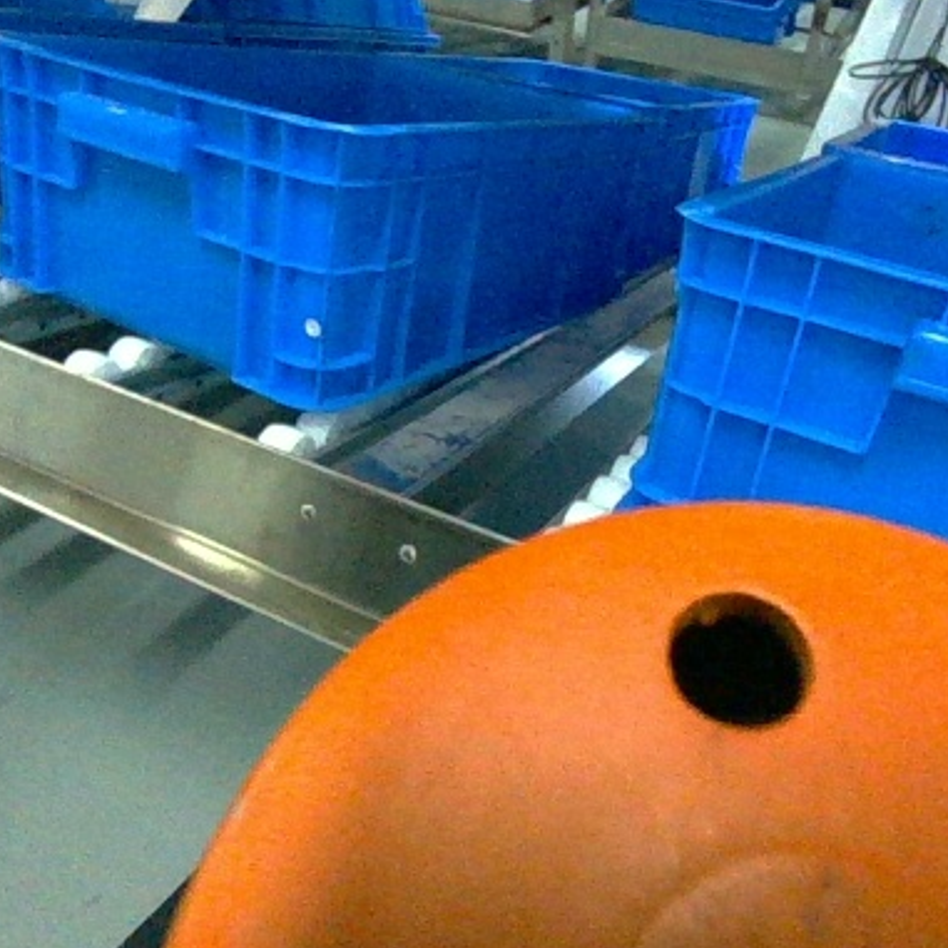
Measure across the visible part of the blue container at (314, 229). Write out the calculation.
True size ≈ 50.8 cm
Endpoints: (5, 214), (641, 246)
Size in the image = √((641 − 5)² + (246 − 214)²) = 637 px
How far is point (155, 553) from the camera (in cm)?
55.8
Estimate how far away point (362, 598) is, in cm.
49.6
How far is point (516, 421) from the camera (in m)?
0.581
